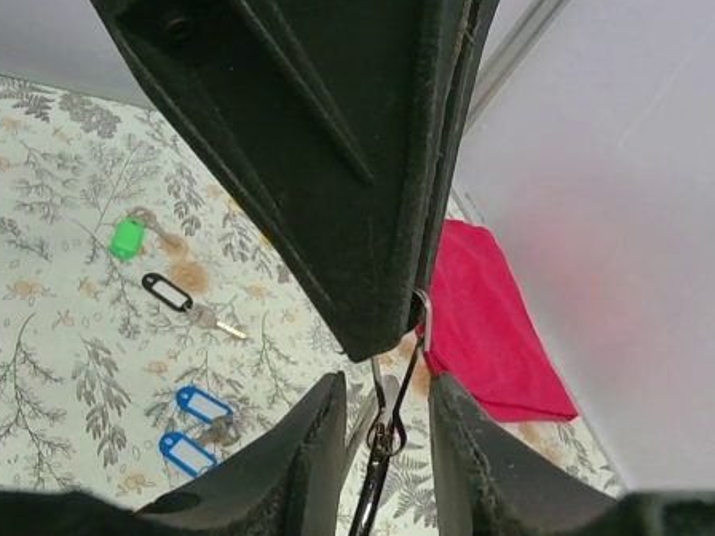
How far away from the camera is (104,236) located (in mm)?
564

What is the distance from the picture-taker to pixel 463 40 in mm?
120

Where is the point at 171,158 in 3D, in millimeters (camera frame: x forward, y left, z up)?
(683, 197, 115)

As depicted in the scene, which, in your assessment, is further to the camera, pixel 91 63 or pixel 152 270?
pixel 91 63

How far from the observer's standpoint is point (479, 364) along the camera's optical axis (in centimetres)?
69.1

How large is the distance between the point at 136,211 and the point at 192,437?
23.9 cm

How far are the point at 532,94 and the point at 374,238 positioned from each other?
85.6 centimetres

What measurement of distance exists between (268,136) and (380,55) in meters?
0.03

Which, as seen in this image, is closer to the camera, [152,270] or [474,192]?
[152,270]

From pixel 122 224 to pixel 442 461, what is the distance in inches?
21.24

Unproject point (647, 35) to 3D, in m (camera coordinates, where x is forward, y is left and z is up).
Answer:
(0.766, -0.358, 0.287)

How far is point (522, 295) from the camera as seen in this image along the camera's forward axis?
0.89 metres

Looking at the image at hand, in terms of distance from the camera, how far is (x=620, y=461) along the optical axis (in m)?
0.74

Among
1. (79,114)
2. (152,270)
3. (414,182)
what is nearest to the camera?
(414,182)

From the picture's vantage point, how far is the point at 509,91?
0.94m

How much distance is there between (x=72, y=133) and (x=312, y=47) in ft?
1.94

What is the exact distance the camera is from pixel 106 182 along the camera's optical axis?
610 mm

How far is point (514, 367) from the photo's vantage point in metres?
0.73

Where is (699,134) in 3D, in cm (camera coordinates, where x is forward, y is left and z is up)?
(70.5, -39.5, 15.4)

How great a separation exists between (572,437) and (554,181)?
1.156ft

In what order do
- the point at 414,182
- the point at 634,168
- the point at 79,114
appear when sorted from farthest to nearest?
the point at 634,168 → the point at 79,114 → the point at 414,182

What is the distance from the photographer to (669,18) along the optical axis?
0.74m

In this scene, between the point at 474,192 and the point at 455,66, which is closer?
the point at 455,66
